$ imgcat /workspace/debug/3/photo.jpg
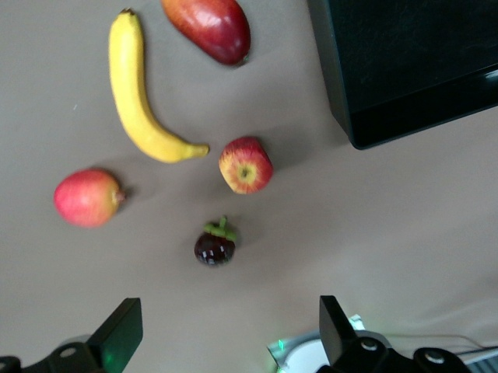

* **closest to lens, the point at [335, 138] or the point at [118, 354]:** the point at [118, 354]
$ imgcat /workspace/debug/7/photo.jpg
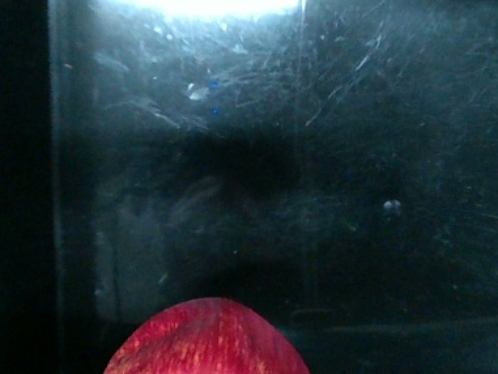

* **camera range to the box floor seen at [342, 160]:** 0.22 metres
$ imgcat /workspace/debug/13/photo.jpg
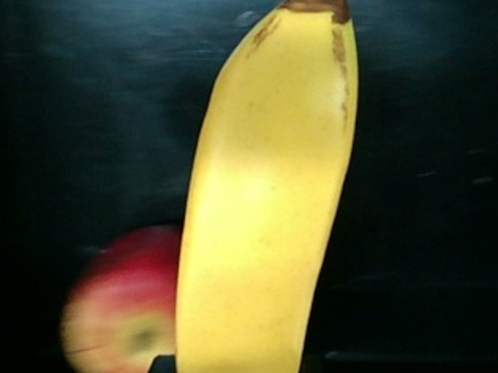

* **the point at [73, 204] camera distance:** 0.32 metres
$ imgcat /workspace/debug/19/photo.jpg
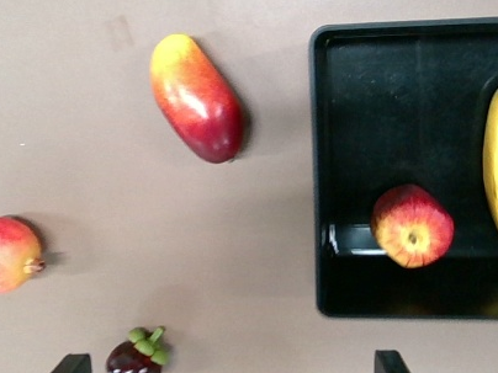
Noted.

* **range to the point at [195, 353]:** 0.57 metres
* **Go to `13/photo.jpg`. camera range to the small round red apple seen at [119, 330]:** 0.26 metres
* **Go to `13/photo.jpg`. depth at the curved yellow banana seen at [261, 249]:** 0.14 metres
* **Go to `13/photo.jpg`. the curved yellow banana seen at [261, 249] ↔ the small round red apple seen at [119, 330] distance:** 0.14 metres
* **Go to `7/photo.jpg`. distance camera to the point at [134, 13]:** 0.20 metres
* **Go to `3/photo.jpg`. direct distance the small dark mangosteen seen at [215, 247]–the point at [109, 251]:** 0.19 metres
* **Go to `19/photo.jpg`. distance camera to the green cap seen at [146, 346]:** 0.54 metres
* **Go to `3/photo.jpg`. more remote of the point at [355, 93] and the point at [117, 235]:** the point at [117, 235]
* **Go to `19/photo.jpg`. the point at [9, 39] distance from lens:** 0.47 metres
